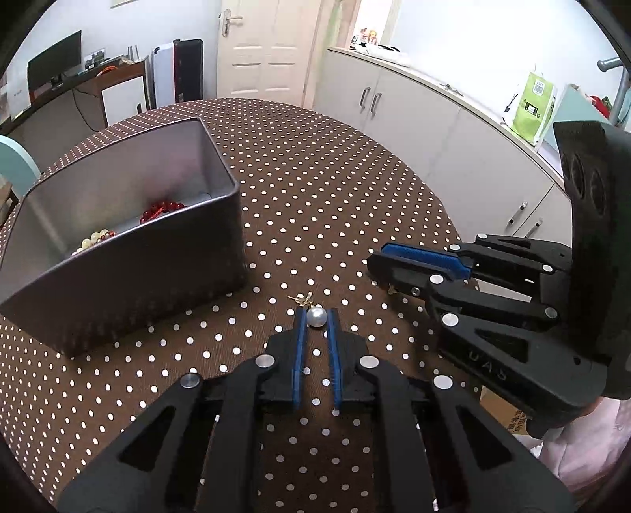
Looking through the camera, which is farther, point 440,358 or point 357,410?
point 440,358

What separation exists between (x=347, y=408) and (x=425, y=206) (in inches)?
8.25

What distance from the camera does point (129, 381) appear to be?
0.09 meters

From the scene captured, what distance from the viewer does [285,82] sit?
1782mm

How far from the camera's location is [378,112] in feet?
2.84

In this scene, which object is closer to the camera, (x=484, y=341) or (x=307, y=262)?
(x=484, y=341)

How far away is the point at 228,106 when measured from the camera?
11.91 inches

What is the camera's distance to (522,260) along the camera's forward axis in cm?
10.2

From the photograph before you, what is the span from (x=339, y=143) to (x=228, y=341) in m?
0.25

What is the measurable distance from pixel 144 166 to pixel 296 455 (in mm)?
194

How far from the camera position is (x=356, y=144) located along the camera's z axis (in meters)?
0.28

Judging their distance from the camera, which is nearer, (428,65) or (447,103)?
(447,103)

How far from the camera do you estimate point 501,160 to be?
0.54 m

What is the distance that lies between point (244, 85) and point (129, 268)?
2.18 metres

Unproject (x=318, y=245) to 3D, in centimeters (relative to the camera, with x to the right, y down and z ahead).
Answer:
(0.2, -0.6, 16.6)

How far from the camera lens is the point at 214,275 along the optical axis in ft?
0.37

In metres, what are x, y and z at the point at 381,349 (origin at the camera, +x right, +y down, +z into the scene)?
(0.038, 0.054, 0.128)

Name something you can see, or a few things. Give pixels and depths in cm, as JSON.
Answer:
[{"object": "brown dotted tablecloth", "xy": [323, 190], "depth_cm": 20.5}, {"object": "grey metal box", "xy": [157, 272], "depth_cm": 8.8}]
